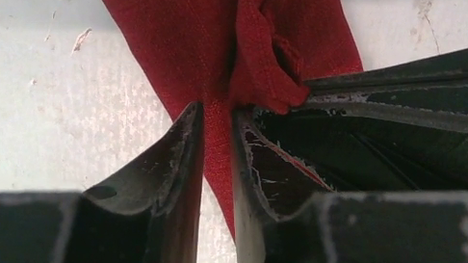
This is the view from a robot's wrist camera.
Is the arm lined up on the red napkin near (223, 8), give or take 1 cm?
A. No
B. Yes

A

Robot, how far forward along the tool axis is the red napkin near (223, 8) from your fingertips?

0.020 m

